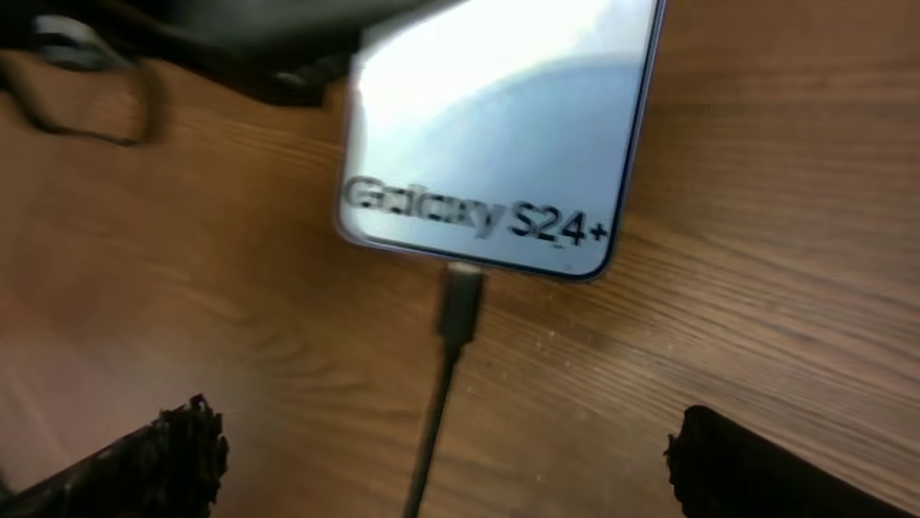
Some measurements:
The phone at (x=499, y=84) is to the right of the end effector, true? Return JSON.
=> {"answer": true}
Looking at the wrist feed, should the fingers be moved up or down to point at the phone? Return JSON.
=> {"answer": "up"}
